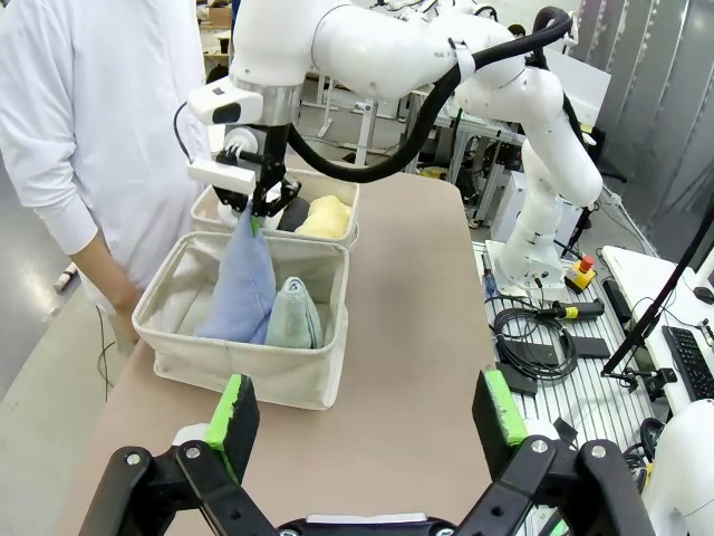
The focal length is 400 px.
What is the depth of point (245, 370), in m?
0.51
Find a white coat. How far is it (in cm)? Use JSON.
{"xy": [90, 124], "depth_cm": 51.2}
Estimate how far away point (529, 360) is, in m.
0.85
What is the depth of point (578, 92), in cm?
200.9
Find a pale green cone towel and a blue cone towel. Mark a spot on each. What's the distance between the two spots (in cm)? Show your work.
Pale green cone towel: pixel (296, 316), depth ≈ 47.7 cm
Blue cone towel: pixel (242, 288), depth ≈ 53.6 cm
Gap in the image plane ≈ 8.8 cm
Depth gap = 53.6 − 47.7 = 5.9 cm
Distance = √(gap in the image plane² + depth gap²) = √(8.8² + 5.9²) = 10.6 cm
